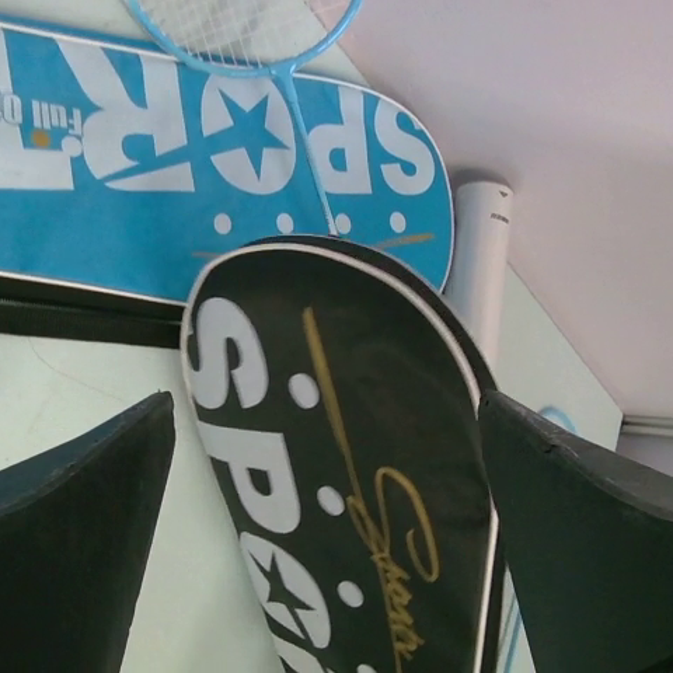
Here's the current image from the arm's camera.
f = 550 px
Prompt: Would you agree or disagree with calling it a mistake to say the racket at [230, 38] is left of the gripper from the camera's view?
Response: disagree

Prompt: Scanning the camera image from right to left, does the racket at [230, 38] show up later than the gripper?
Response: yes

